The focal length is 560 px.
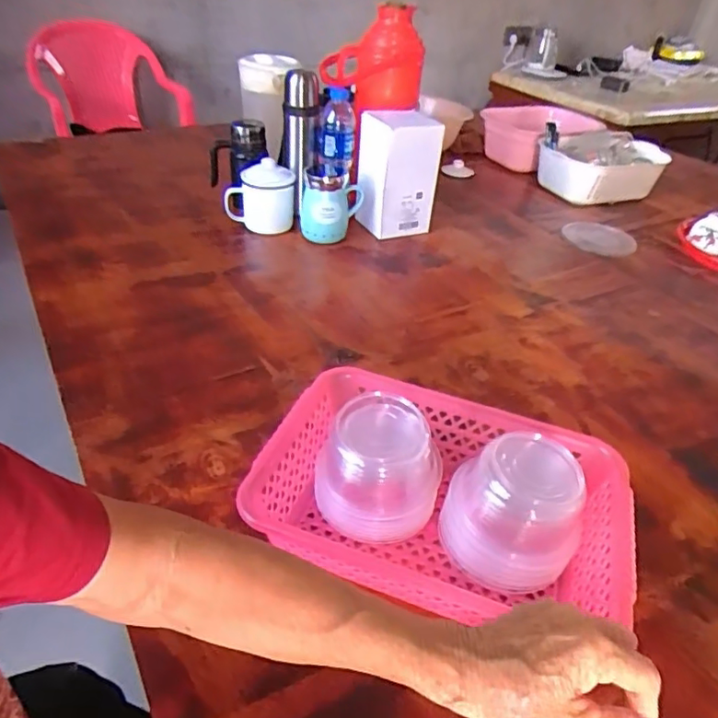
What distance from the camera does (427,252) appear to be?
1025 mm

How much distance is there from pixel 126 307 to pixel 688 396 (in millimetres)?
764

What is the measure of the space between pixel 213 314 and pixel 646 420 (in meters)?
0.584

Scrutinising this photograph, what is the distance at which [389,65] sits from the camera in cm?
105.1

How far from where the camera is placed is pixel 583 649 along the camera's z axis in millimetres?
297

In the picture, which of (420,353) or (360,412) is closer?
(360,412)

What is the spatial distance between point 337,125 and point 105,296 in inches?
19.72

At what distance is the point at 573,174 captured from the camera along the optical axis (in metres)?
1.298

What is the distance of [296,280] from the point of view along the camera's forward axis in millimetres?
913

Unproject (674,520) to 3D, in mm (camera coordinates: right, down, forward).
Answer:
(316, 162, 565)

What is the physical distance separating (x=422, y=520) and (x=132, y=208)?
0.882 metres

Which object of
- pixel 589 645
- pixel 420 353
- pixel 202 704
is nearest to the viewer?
pixel 589 645

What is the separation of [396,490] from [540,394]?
12.17 inches

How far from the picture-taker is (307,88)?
97.1 centimetres

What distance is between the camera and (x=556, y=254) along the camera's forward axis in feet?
3.502

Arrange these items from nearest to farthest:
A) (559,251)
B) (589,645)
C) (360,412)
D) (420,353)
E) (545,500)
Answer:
1. (589,645)
2. (545,500)
3. (360,412)
4. (420,353)
5. (559,251)

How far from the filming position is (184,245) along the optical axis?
3.141 ft

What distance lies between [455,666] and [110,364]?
546 mm

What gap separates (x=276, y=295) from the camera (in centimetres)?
86.7

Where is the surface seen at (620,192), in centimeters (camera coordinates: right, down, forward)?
(61.7, -39.1, 132.7)

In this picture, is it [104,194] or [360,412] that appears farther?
[104,194]

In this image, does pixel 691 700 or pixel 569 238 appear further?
pixel 569 238

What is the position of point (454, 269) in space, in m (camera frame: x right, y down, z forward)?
(0.164, -0.155, 0.971)
